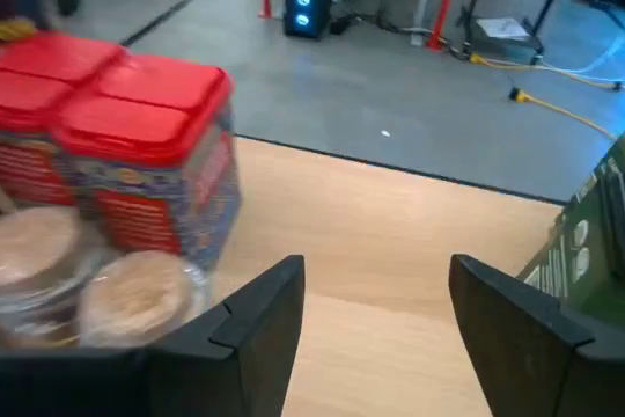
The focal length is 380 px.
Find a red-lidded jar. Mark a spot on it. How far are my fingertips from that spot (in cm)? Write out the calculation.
Where the fingertips would meet: at (382, 271), depth: about 10.9 cm
Red-lidded jar: at (144, 132), depth: about 13.2 cm
Ahead = object depth - fingertip depth = 13.2 - 10.9 = 2.3 cm
Right of the fingertips: about -8.2 cm
Down from the fingertips: about -4.5 cm
Distance = sqrt(ahead^2 + right^2 + down^2) = sqrt(2.3^2 + (-8.2)^2 + (-4.5)^2) = 9.6 cm
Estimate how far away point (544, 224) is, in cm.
24.0
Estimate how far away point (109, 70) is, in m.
0.156
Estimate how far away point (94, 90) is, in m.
0.145
